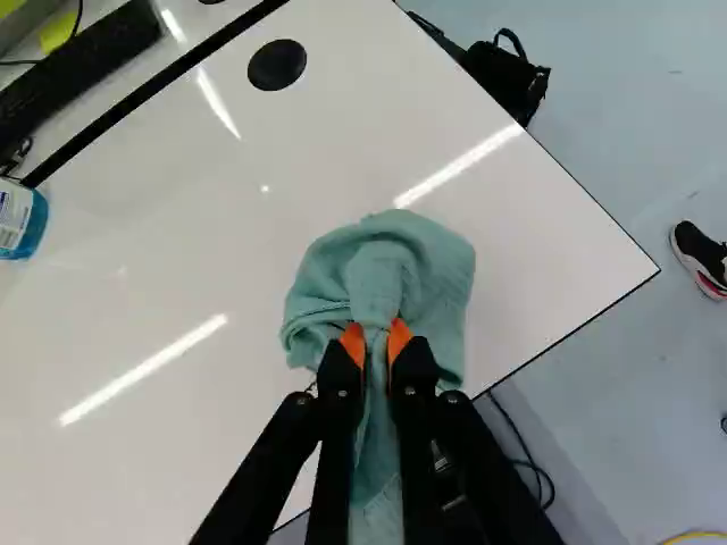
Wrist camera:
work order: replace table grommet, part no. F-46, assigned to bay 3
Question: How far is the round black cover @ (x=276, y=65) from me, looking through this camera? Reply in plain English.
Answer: Looks like 15.1 inches.

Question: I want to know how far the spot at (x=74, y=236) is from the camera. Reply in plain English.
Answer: About 14.8 inches.

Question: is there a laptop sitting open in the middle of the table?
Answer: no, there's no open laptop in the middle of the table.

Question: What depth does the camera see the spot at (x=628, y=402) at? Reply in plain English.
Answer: Depth: 34.9 inches.

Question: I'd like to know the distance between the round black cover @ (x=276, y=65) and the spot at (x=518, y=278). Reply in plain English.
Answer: Somewhere around 17.1 inches.

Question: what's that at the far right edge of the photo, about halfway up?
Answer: a black and white shoe

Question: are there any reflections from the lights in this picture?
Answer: yes, the overhead lights show up as bright white streaks on the glossy tabletop.

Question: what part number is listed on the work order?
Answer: the part number listed is F-46.

